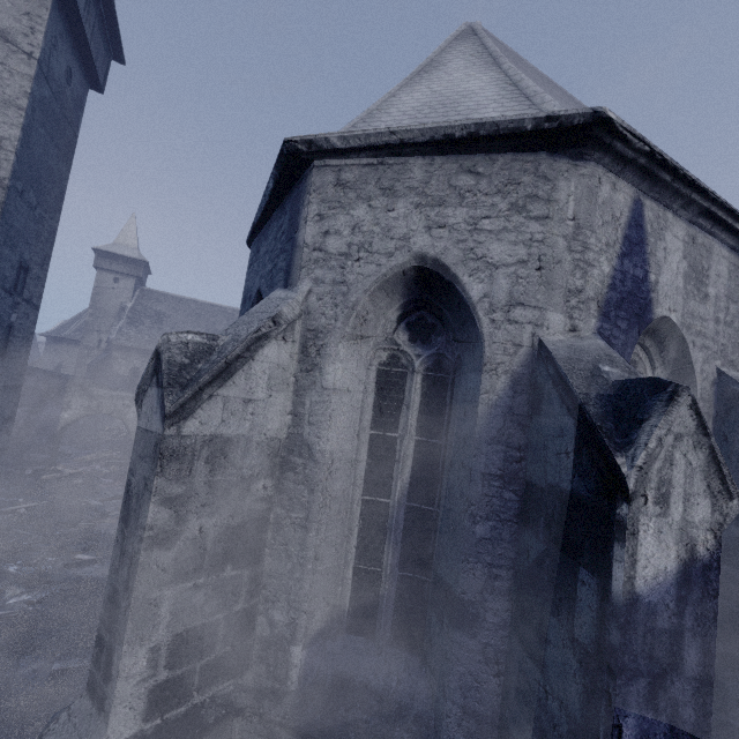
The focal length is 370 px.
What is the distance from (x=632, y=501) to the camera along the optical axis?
190cm

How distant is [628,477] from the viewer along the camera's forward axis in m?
1.89

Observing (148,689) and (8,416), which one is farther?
(8,416)

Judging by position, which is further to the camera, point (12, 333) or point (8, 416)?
point (8, 416)

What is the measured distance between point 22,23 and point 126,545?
12517 millimetres

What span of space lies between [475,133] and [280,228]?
2438 mm

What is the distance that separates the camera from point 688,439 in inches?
76.2

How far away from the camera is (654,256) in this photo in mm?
3703

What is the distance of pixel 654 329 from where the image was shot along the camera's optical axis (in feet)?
12.8

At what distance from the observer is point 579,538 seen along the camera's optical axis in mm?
2250

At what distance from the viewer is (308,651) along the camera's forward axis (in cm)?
335

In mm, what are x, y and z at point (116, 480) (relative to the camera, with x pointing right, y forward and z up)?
(-11372, 16578, -4999)

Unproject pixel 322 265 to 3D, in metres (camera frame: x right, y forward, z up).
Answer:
(-0.46, 3.65, 1.03)

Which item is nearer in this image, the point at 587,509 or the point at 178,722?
the point at 587,509

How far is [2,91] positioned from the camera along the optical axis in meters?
8.35

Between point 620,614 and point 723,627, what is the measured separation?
3382mm

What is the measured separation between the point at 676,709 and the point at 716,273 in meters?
4.44

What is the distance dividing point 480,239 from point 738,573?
4.30m

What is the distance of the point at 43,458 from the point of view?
1540cm

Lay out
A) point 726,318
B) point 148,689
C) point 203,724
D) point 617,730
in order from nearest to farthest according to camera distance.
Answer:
point 617,730 → point 148,689 → point 203,724 → point 726,318

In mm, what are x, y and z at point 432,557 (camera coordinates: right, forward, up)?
(600, 3523, -1789)

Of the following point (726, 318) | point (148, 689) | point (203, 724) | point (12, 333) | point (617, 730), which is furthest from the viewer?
point (12, 333)

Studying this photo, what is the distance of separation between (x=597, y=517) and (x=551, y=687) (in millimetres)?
1147
